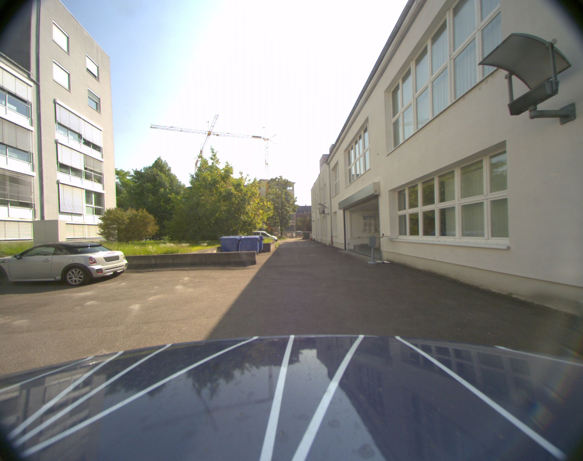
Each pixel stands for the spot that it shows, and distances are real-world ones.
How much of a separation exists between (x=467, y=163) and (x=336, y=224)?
15.0 m

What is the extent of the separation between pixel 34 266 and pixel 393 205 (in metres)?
12.7

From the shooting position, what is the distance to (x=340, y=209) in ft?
50.9

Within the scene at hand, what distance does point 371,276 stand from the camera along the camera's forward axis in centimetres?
700

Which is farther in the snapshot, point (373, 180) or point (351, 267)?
point (373, 180)

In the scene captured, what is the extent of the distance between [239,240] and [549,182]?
12723 millimetres

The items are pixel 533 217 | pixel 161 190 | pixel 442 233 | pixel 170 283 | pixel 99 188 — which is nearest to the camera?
pixel 533 217

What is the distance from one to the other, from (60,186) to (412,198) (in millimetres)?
24233

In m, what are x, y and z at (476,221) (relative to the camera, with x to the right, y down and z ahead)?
(4.86, -0.31, 5.42)

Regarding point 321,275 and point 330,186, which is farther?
point 330,186

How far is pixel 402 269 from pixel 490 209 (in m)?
3.67

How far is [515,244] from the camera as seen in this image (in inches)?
153

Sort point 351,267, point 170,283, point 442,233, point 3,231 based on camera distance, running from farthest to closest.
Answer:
1. point 3,231
2. point 351,267
3. point 170,283
4. point 442,233

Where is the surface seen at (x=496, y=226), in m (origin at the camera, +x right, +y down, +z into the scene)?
(4.87, -0.16, 4.88)

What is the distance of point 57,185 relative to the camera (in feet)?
50.9

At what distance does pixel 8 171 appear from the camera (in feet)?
40.9

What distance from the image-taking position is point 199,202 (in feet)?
58.0

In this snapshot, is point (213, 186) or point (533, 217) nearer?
point (533, 217)

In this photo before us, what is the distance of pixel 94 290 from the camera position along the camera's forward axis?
6535mm

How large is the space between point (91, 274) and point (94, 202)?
17687mm

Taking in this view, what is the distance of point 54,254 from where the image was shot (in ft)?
21.5

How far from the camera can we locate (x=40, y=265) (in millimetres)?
6357

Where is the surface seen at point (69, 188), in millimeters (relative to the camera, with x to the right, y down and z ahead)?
(-17815, -3513, 16350)
